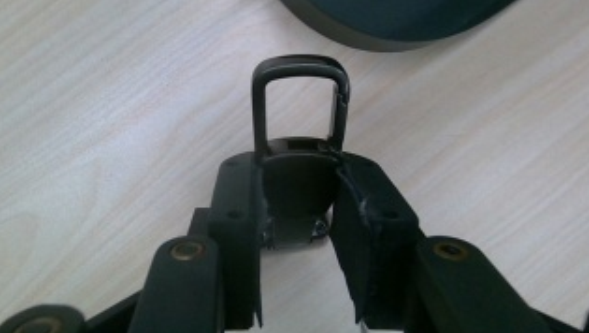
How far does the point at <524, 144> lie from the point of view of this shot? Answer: It's about 24.2 centimetres away.
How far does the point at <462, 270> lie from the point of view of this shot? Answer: It's about 6.8 centimetres away.
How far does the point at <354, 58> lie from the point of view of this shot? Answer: It's about 22.0 centimetres away.
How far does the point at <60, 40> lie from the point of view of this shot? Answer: It's about 19.2 centimetres away.
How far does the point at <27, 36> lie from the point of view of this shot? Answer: It's about 18.9 centimetres away.
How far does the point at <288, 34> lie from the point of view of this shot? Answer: It's about 21.2 centimetres away.
